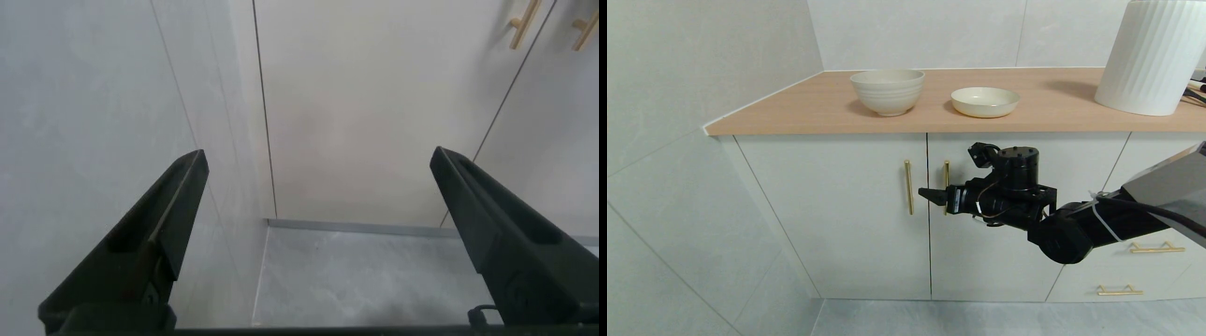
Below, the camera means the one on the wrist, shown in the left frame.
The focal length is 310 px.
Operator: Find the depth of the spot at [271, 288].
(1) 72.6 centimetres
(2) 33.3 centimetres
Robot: 1
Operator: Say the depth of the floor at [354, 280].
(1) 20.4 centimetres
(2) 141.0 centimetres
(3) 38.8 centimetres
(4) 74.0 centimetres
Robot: 4
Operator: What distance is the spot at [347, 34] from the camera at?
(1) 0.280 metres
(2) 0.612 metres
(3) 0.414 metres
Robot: 3
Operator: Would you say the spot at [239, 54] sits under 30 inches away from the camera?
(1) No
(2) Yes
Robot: 2
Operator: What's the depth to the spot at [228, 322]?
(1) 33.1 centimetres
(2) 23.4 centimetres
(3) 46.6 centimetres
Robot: 3
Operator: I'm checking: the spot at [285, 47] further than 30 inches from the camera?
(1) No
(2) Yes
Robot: 1
